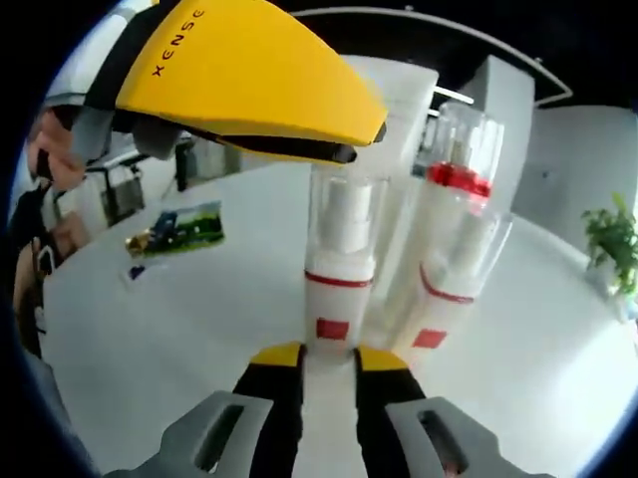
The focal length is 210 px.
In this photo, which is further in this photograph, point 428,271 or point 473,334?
point 473,334

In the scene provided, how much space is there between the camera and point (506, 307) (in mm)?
190

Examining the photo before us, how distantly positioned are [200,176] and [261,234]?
11.134 ft

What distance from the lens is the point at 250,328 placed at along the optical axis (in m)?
0.145

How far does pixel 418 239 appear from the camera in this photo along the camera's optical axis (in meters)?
0.118

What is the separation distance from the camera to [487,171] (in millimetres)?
86

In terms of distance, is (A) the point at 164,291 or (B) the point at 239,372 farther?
(A) the point at 164,291

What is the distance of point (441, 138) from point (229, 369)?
0.649 ft

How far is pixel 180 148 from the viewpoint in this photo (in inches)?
17.76

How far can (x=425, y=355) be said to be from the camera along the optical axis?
0.099 meters

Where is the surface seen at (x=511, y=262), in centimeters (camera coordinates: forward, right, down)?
(29.7, 34.5, 2.6)

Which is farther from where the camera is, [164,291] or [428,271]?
[164,291]

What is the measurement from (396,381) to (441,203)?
0.089 metres

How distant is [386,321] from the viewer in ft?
0.520

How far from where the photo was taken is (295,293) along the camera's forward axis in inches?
7.29

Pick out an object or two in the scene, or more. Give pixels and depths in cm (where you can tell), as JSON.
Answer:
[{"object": "colourful leaflet", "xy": [179, 229], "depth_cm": 24.3}, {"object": "white pump bottle", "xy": [338, 279]}, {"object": "shorter red-banded bottle", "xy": [439, 299], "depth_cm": 8.0}, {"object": "red collar", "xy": [457, 178], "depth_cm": 9.3}, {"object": "white table", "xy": [179, 339], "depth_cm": 11.9}, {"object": "white tube", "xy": [347, 221]}]

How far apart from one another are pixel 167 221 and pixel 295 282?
24.3 cm

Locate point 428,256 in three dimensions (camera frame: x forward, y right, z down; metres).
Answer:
(0.089, 0.044, 0.003)
